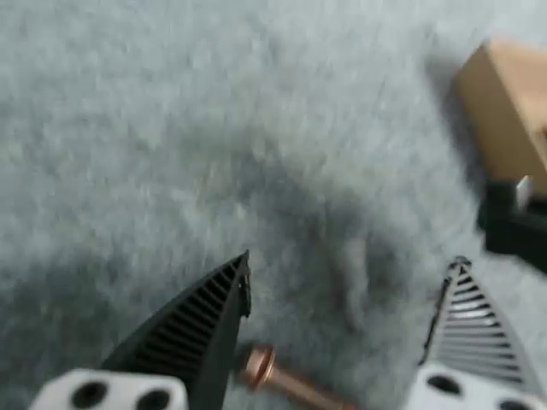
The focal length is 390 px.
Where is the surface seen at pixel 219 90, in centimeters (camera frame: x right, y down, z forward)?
(-3.3, -7.1, 23.7)

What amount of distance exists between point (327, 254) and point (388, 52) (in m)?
0.19

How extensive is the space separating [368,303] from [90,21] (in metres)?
0.23

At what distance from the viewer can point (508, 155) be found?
257 millimetres

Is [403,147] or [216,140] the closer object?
[216,140]

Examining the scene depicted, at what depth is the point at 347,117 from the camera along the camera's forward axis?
0.839ft

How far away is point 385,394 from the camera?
17.6 cm

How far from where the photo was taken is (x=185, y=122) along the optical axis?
0.22m

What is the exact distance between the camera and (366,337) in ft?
0.61

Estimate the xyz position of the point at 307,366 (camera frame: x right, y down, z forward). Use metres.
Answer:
(0.015, 0.071, 0.172)

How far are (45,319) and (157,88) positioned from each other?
0.446 ft

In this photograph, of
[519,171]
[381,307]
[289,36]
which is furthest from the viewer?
[289,36]

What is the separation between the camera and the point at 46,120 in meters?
0.20

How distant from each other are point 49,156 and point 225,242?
0.09 m

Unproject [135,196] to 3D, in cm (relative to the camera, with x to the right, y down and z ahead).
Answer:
(-6.7, -0.5, 18.9)

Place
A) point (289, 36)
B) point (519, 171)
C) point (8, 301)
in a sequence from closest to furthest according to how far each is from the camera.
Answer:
point (8, 301) < point (519, 171) < point (289, 36)

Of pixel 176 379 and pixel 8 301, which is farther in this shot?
pixel 8 301

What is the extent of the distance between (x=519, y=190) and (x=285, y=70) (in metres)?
0.16

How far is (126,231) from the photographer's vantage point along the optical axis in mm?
179

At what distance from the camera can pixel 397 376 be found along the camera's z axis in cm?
18.1

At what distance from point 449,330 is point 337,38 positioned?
0.25 metres

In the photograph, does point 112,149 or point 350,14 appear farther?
point 350,14

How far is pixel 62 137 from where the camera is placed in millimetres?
193
